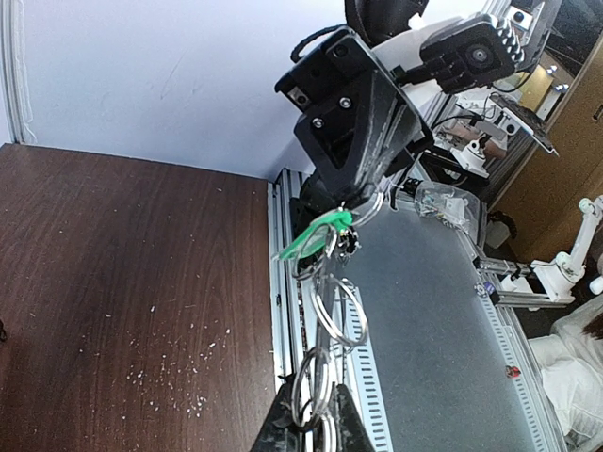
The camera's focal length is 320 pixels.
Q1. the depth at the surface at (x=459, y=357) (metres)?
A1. 0.528

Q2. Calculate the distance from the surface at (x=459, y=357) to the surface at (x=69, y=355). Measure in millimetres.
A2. 644

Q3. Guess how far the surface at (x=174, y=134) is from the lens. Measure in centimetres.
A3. 65.8

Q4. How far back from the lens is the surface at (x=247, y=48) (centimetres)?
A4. 55.0

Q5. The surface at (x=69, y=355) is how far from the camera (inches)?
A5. 12.5

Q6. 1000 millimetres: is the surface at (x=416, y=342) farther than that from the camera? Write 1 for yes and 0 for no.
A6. 0

